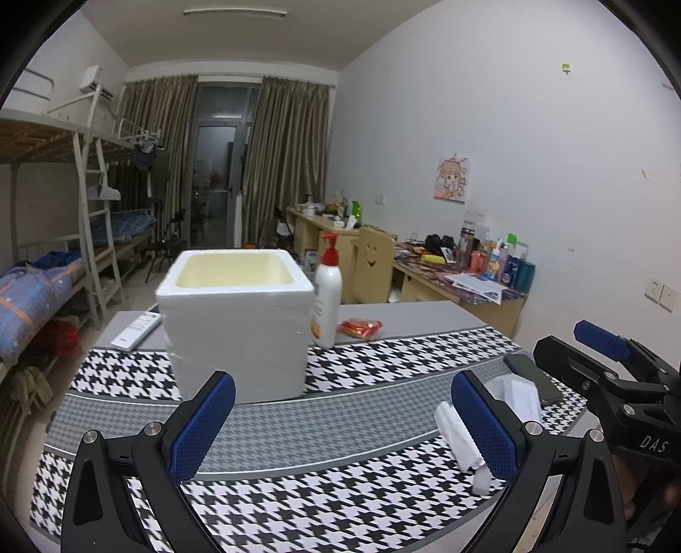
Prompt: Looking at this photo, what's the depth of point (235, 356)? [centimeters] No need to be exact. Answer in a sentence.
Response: The camera sees point (235, 356) at a depth of 27 cm.

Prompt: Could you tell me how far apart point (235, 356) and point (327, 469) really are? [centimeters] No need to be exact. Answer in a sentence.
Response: Measured in 3D, the distance from point (235, 356) to point (327, 469) is 16 cm.

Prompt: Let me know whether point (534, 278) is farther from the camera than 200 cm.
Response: Nope

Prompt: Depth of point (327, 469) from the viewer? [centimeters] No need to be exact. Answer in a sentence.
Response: The camera is separated from point (327, 469) by 24 cm.

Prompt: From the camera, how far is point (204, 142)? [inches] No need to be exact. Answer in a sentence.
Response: Looking through the camera, point (204, 142) is about 116 in away.

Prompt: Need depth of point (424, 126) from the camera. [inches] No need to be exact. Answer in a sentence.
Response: The depth of point (424, 126) is 66 in.

